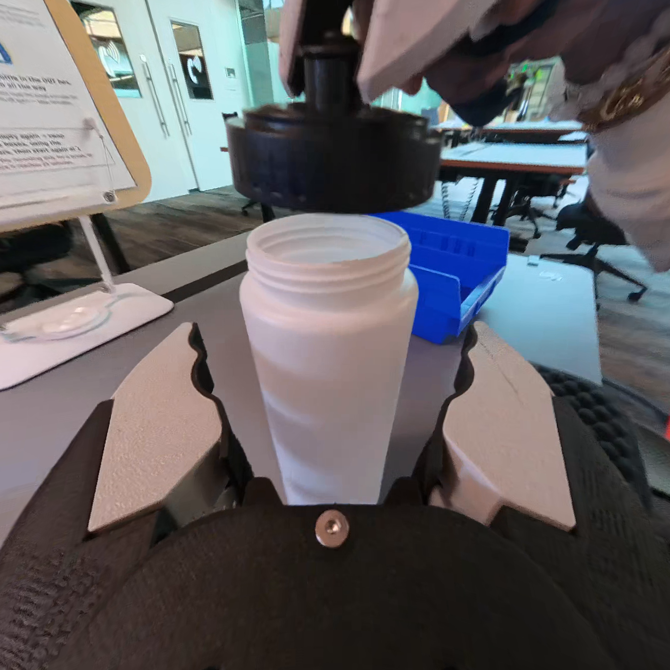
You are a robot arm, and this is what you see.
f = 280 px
Can you tell me whether the spot at 263,453 or the spot at 166,407 is closer to the camera? the spot at 166,407
What's the z-distance of the spot at 616,370 from the camera? 1.322 metres
Of the spot at 515,242 and the spot at 439,403, which lies nearer to the camera? the spot at 439,403
